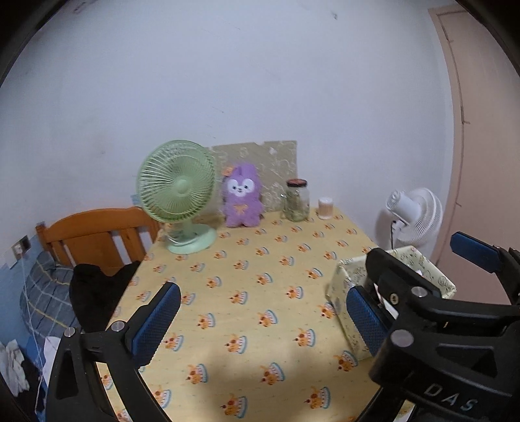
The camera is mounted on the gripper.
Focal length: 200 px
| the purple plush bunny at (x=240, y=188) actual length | 0.223 meters |
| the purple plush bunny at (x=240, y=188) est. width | 0.127 meters |
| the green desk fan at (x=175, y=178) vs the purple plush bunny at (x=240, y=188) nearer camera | the green desk fan |
